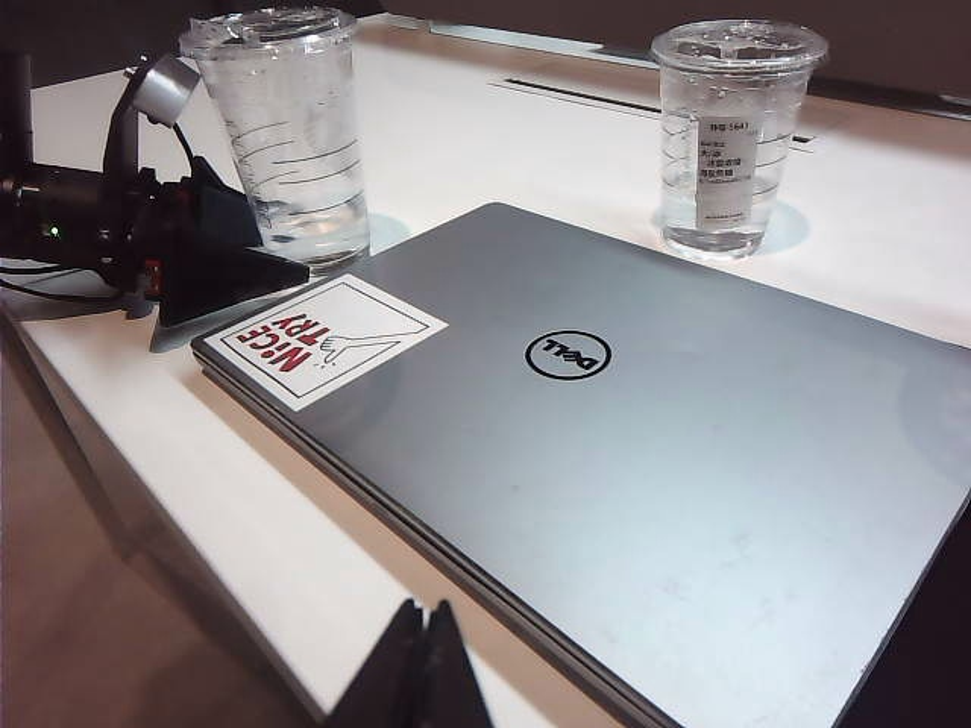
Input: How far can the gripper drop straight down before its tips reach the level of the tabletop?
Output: 0.124 m
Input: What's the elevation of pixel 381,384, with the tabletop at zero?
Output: 0.022 m
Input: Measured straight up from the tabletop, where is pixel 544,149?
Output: 0.000 m
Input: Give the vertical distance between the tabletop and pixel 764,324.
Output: 0.023 m
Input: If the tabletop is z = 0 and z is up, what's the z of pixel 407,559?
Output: 0.000 m
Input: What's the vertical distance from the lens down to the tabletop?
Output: 0.209 m
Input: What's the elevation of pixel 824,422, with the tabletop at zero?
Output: 0.023 m
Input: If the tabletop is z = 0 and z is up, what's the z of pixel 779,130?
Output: 0.078 m
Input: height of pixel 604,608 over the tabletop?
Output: 0.022 m
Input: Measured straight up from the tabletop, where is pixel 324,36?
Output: 0.141 m
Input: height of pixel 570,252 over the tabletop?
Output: 0.023 m
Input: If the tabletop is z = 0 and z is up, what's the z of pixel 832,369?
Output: 0.023 m
